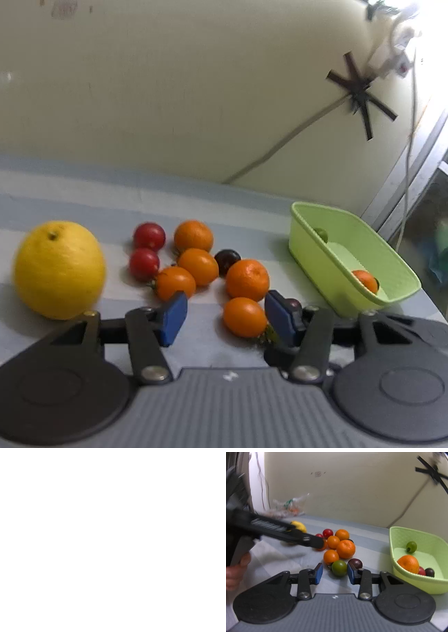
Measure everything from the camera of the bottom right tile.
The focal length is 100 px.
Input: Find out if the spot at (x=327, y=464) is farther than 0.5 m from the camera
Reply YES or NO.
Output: NO.
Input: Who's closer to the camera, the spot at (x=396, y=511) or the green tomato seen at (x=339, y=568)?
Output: The green tomato seen at (x=339, y=568), it seems.
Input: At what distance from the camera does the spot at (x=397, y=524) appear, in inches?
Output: Roughly 12.8 in from the viewpoint.
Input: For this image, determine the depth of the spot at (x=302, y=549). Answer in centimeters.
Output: Maybe 29.0 cm.
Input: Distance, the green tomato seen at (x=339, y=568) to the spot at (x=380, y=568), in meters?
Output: They're about 0.101 m apart.
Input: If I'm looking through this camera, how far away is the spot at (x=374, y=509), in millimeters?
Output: The depth is 348 mm.
